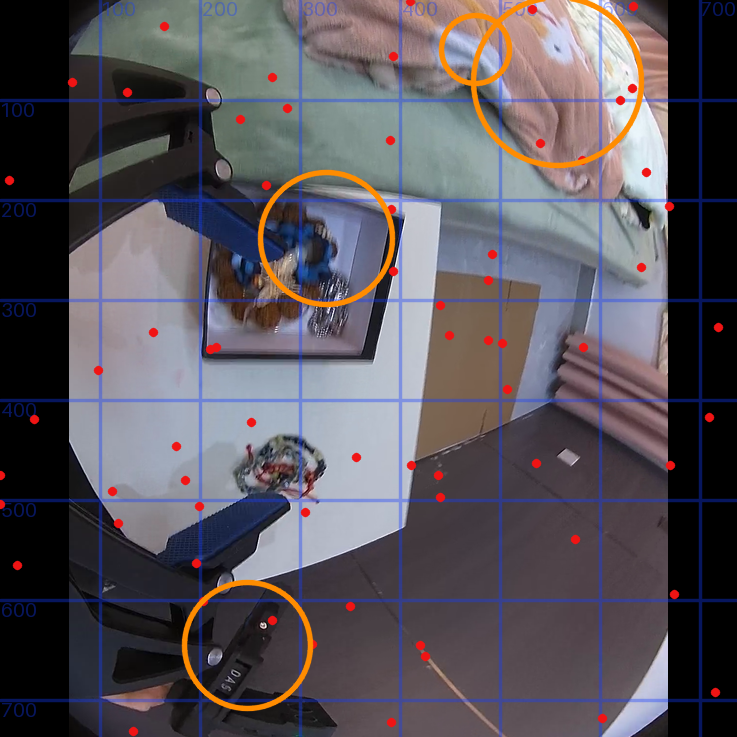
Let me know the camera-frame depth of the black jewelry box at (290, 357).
18.6 centimeters

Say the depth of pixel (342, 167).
20.5 centimeters

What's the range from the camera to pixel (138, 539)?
21.2 centimeters

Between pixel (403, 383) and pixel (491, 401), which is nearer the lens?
pixel (403, 383)

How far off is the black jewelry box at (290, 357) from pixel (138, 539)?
28.2 centimeters

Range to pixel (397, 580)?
64.1 centimeters

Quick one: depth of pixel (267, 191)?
14.3 centimeters

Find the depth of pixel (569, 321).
138.2 centimeters

